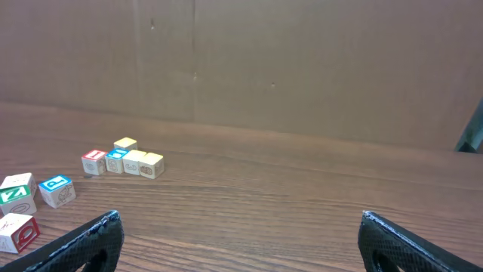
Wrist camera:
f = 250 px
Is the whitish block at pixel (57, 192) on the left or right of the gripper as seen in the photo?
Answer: left
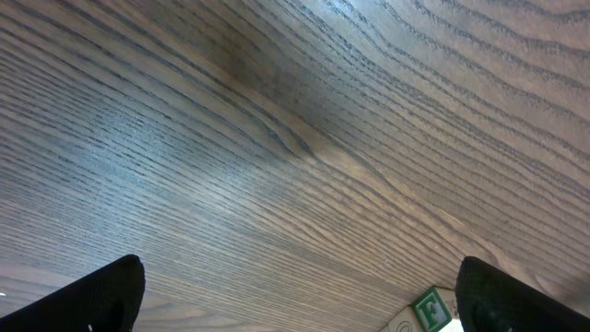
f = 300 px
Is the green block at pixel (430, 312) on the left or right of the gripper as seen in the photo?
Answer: right
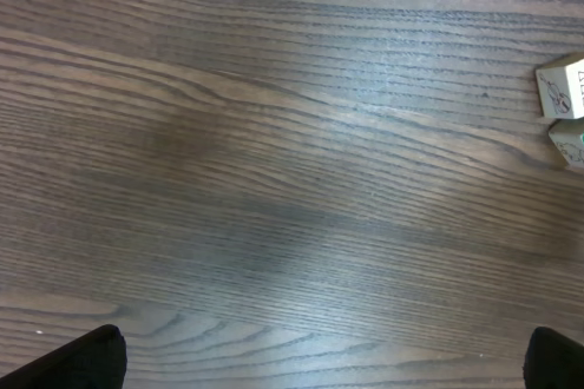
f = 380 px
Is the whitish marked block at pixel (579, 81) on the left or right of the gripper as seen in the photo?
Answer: right
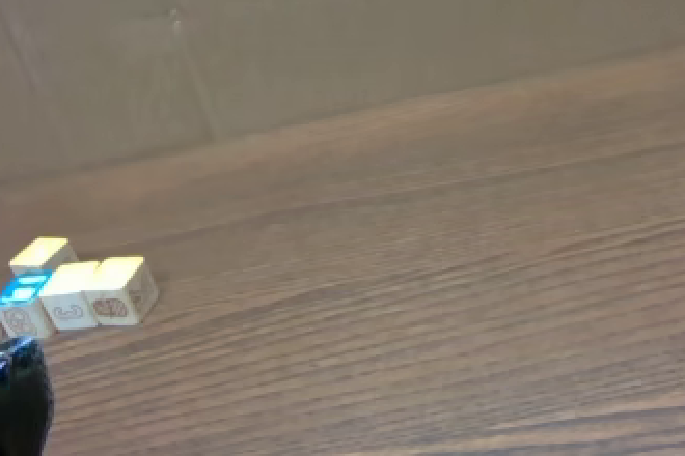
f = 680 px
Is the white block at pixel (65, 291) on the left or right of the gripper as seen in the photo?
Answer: left
